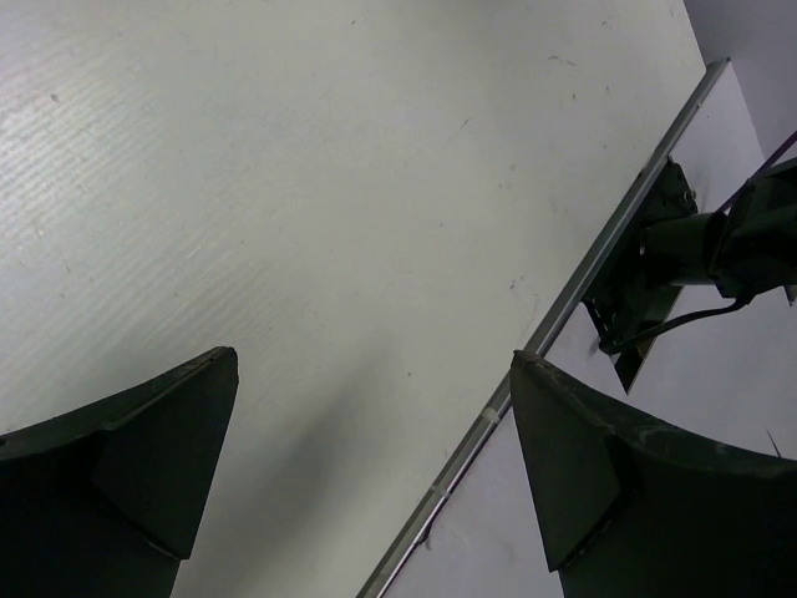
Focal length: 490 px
left or right the metal strip - Right.
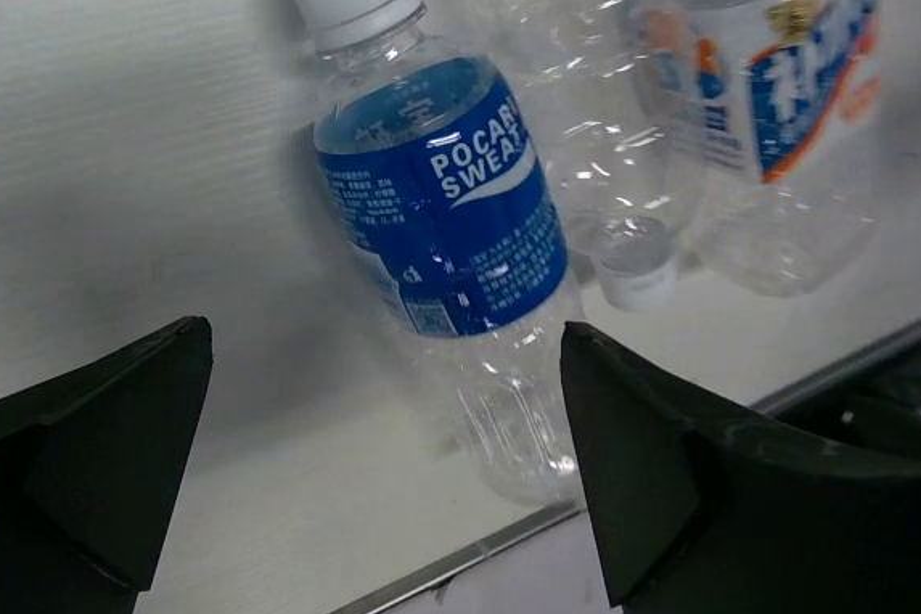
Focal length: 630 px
left or right the blue-labelled bottle seen at <426, 151> - Right.
